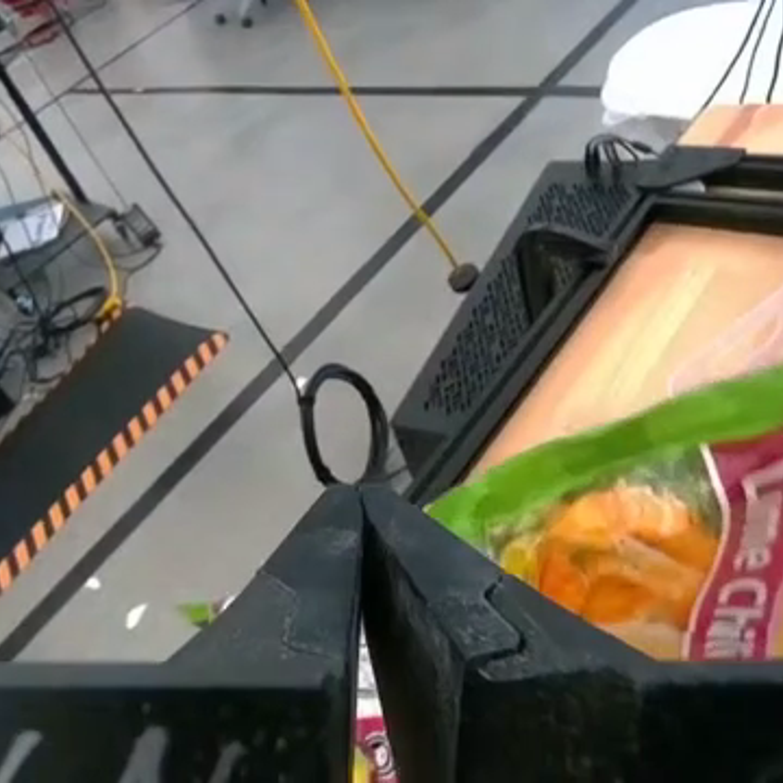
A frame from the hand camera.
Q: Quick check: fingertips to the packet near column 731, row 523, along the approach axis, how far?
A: 1.2 cm
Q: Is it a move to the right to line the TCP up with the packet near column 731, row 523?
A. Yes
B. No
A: A. Yes
